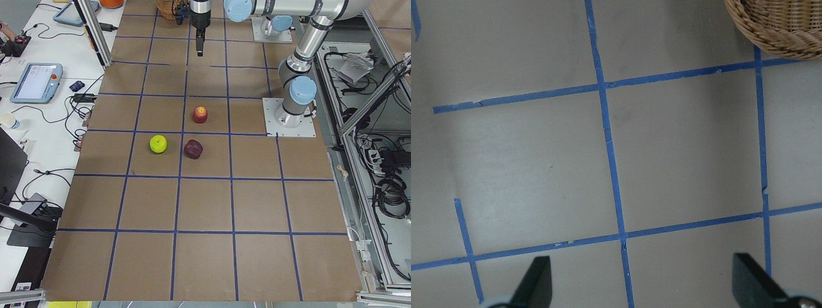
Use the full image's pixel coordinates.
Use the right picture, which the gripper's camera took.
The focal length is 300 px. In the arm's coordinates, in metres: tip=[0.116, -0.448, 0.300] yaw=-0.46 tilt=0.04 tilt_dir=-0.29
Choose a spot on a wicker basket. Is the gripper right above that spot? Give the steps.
Wicker basket: pixel (776, 29)
Going straight down, the gripper lands at: (618, 170)
Error right in the image: about 0.229 m
Error up in the image: about 0.203 m
Image right, in the arm's axes = (cos(yaw), sin(yaw)) = (cos(-0.46), sin(-0.46)) = (0.896, -0.444)
Image up, in the arm's axes = (-sin(yaw), cos(yaw)) = (0.444, 0.896)
Move = error right * image right + error up * image up = 0.229 * (0.896, -0.444) + 0.203 * (0.444, 0.896) = (0.295, 0.080) m
Goal = tip + move = (0.116, -0.448) + (0.295, 0.080) = (0.411, -0.368) m
Length of the move = sqrt(0.295^2 + 0.080^2) = 0.306 m
Lined up (within 0.02 m)? 0.306 >= 0.02, so no
